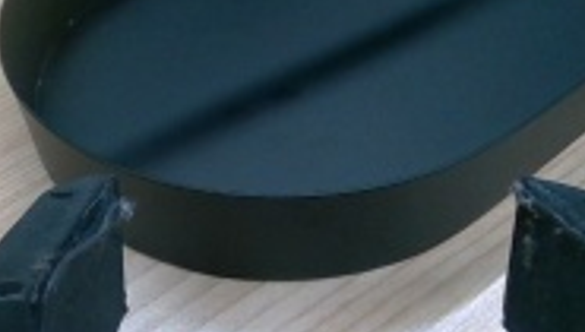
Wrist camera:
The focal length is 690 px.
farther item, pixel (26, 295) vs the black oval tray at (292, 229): black oval tray at (292, 229)
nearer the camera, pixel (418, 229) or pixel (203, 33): pixel (418, 229)
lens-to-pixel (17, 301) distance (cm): 6.5
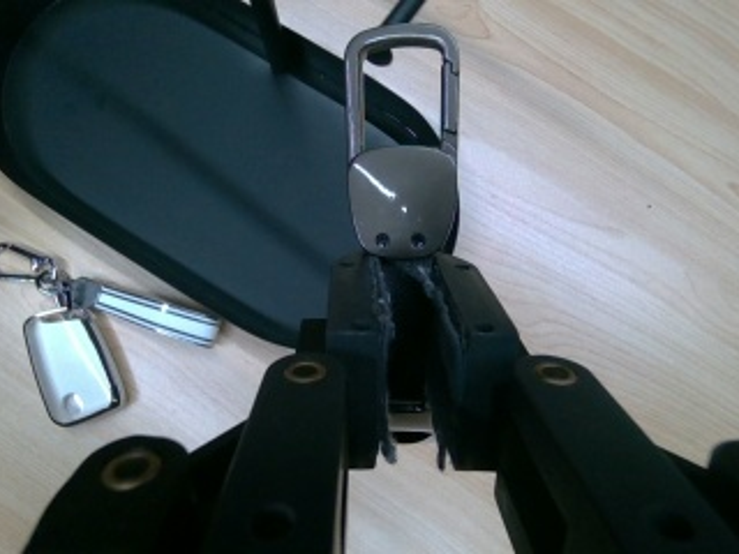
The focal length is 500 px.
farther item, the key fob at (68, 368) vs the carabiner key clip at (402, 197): key fob
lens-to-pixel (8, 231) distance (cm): 29.5
